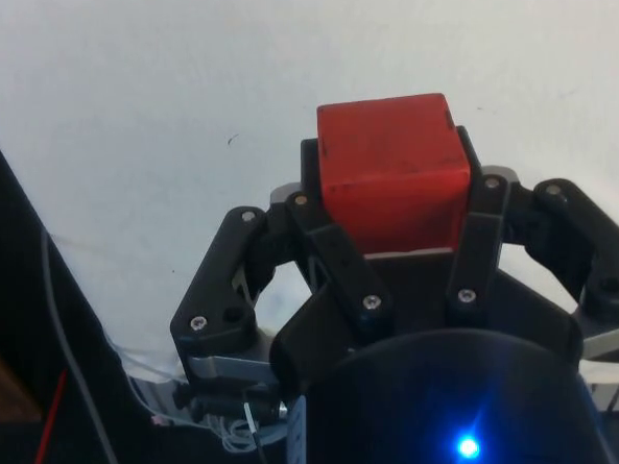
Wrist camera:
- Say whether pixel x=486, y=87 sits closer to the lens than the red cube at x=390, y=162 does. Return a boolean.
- false
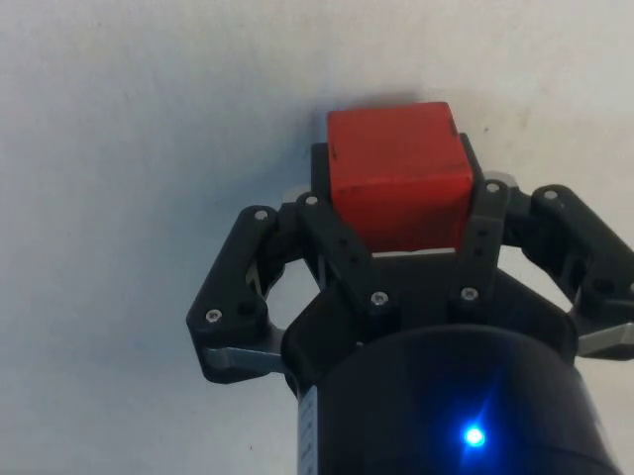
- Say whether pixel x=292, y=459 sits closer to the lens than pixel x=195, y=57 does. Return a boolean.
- false
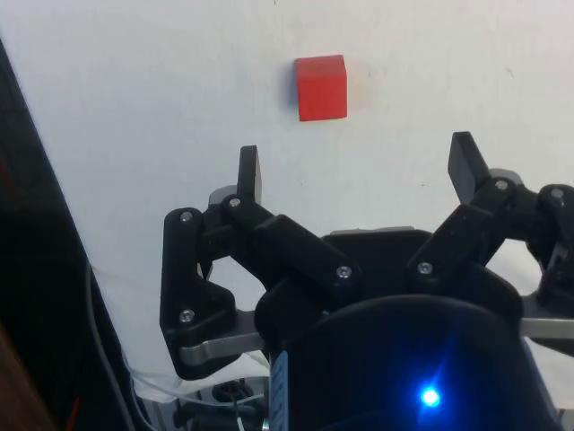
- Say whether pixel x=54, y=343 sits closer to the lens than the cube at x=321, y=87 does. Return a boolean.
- false
